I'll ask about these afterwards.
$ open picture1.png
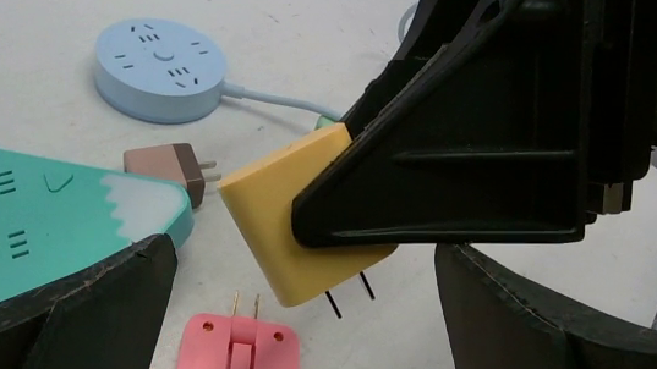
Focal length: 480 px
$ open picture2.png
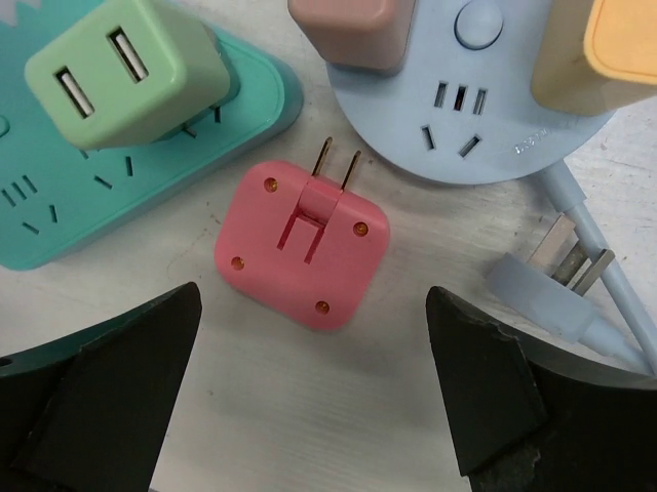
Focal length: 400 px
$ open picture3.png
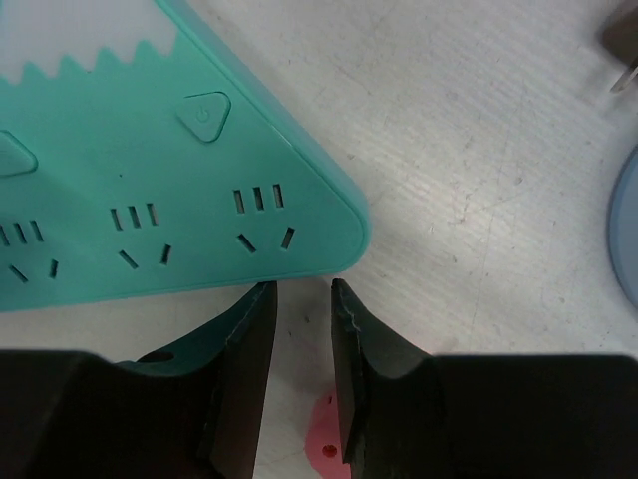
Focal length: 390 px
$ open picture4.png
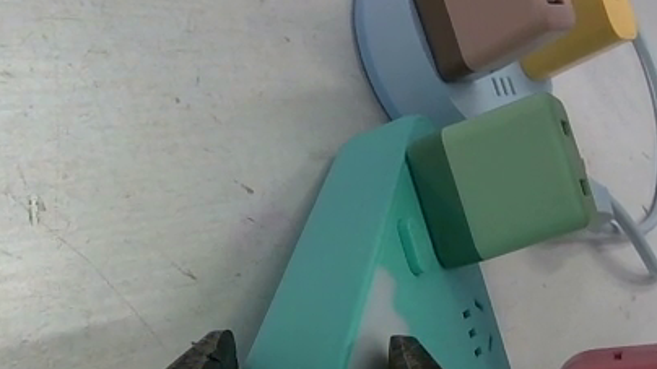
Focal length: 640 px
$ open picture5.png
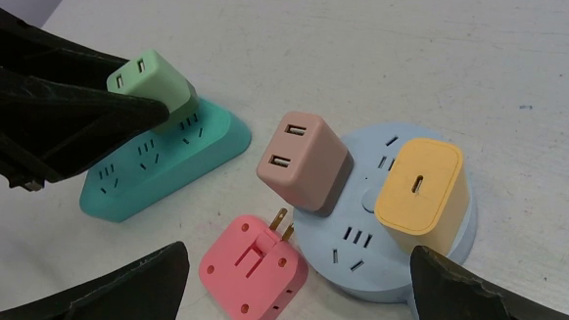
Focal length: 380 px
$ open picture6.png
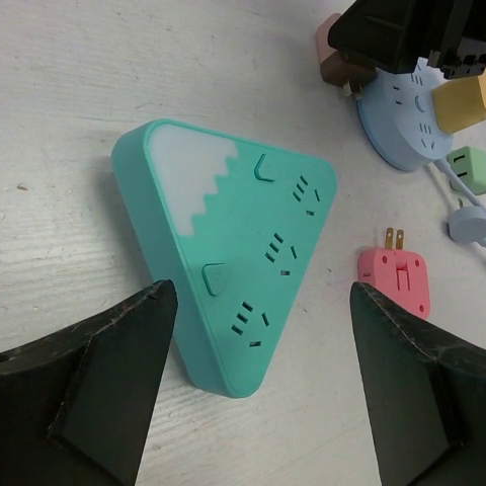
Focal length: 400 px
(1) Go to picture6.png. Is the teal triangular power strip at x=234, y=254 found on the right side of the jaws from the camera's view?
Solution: Nope
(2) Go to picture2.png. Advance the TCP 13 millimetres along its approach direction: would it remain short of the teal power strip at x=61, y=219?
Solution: Yep
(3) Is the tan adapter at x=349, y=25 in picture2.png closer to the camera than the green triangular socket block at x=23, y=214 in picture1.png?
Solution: Yep
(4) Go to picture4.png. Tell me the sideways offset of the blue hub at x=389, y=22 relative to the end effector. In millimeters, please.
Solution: 24 to the right
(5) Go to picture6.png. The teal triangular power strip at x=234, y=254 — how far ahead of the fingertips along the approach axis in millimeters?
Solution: 36
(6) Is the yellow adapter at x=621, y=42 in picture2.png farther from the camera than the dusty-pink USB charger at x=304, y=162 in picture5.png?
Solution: Nope
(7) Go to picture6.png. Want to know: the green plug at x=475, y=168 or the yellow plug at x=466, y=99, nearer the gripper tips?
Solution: yellow plug
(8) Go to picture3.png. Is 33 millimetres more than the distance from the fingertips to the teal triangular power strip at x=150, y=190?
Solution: Nope
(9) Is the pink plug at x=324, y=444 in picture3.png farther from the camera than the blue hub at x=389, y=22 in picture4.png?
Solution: Nope
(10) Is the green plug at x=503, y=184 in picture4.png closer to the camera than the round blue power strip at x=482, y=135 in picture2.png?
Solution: Nope
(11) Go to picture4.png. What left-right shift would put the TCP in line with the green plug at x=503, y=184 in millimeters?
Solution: 53 to the right
